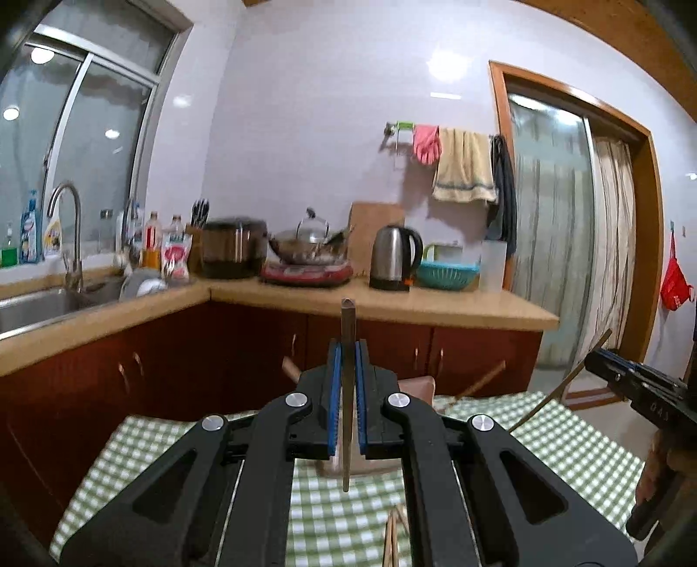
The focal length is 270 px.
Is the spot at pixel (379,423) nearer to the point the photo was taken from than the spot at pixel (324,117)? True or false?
true

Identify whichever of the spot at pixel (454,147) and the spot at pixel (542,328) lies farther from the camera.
the spot at pixel (454,147)

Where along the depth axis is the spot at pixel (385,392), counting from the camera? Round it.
3 in

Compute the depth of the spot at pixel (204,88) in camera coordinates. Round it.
46 in

